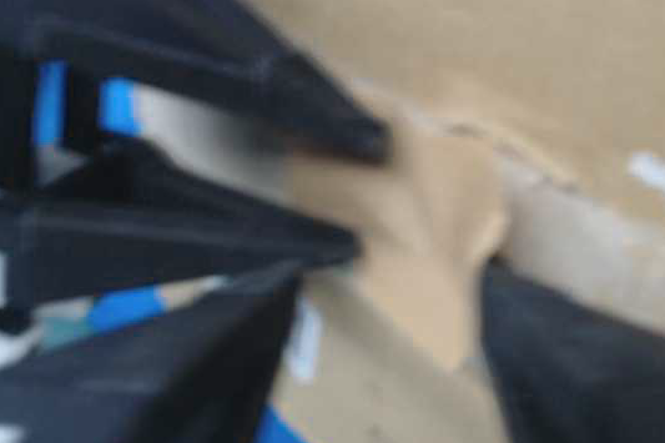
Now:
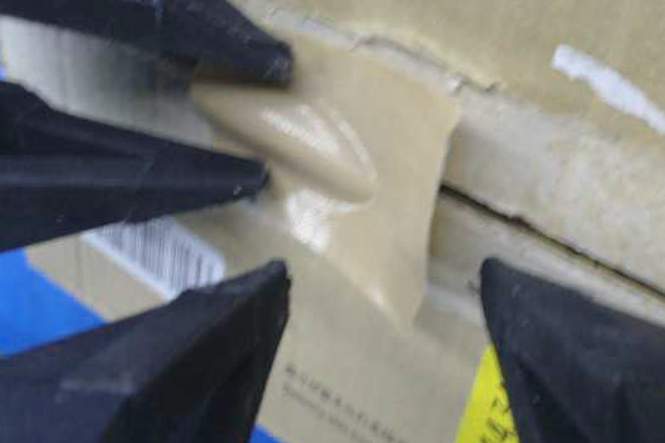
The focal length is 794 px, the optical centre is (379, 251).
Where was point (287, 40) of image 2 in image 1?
[383, 123]
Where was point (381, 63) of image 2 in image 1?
[468, 152]
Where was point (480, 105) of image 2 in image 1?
[560, 203]
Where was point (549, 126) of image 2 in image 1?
[626, 231]
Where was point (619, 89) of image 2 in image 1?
out of view
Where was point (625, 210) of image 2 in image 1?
out of view
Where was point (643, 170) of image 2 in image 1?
out of view
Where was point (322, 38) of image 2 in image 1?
[416, 122]
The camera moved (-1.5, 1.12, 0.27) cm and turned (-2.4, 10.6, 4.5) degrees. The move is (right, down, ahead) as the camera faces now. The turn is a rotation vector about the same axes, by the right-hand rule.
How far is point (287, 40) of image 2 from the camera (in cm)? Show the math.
In image 1: (383, 123)
Lens distortion: small
Without the rotation = (383, 123) rotated by (2.4, -10.6, -4.5) degrees = (222, 92)
Parallax in x = 222 - 287 = -65 px
Pixels from centre = 222 - 379 = -157 px
Depth = (focal length · move right - pixels from centre · move ahead) / parallax = (794 · (-1.5) - (-157) · 0.27) / (-65) = (-1191 - (-42.39)) / (-65) = -1148.61 / (-65) = 17.7 cm
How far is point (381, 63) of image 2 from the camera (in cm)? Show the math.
In image 1: (468, 152)
Lens distortion: small
Without the rotation = (468, 152) rotated by (2.4, -10.6, -4.5) degrees = (311, 117)
Parallax in x = 311 - 381 = -70 px
Pixels from centre = 311 - 379 = -68 px
Depth = (focal length · move right - pixels from centre · move ahead) / parallax = (794 · (-1.5) - (-68) · 0.27) / (-70) = (-1191 - (-18.36)) / (-70) = -1172.64 / (-70) = 16.8 cm
